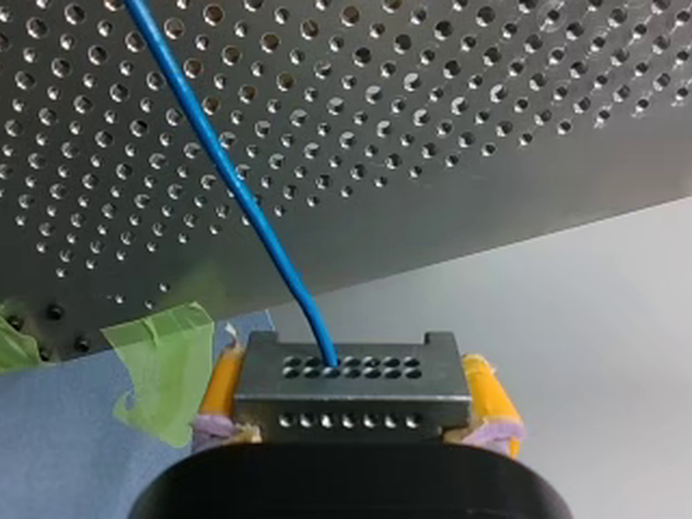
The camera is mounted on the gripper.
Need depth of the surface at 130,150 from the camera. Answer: 0.343 m
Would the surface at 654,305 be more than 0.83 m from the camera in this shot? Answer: no
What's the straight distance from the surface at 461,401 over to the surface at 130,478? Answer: 0.540 m
